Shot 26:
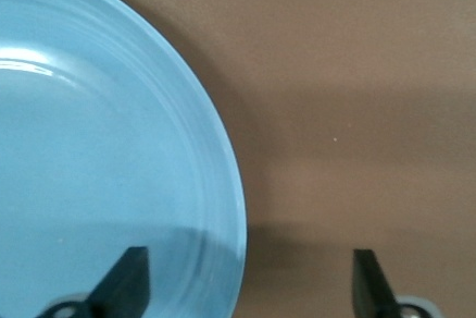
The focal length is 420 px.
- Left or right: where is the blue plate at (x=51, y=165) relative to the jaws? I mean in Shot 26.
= left
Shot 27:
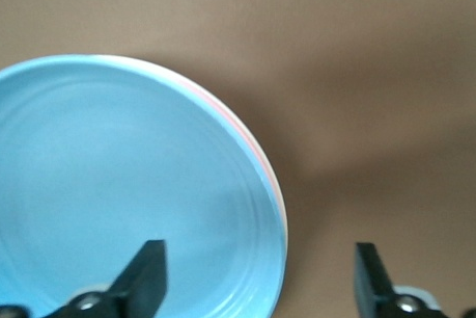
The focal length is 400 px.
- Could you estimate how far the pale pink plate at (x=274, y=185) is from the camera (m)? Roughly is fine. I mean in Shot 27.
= 0.22
